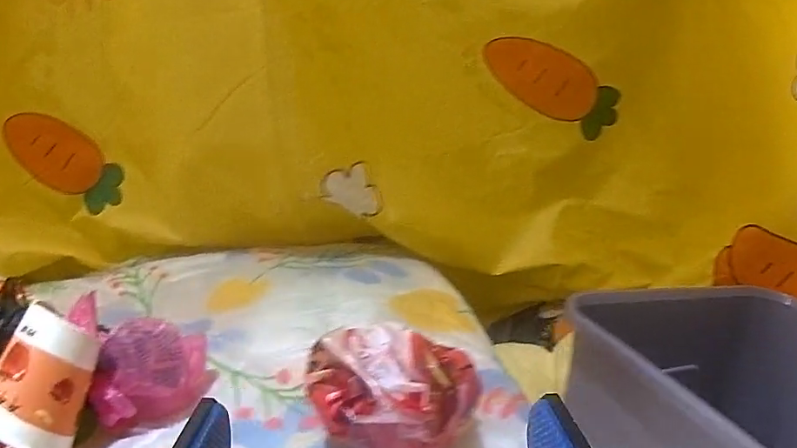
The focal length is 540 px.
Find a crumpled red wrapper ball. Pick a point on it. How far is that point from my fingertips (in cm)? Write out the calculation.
Where the fingertips would meet: pixel (379, 424), depth ~ 12.9 cm
Crumpled red wrapper ball: pixel (393, 395), depth ~ 27.4 cm
Forward = object depth - fingertip depth = 27.4 - 12.9 = 14.5 cm
Right of the fingertips ~ 0.9 cm
Down from the fingertips ~ 2.5 cm
Straight-line distance = sqrt(forward**2 + right**2 + down**2) = sqrt(14.5**2 + 0.9**2 + 2.5**2) = 14.7 cm
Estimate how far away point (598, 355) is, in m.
0.26
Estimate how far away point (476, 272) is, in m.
0.61
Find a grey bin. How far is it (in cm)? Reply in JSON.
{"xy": [772, 404], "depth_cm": 33.6}
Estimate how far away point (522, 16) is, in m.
0.52
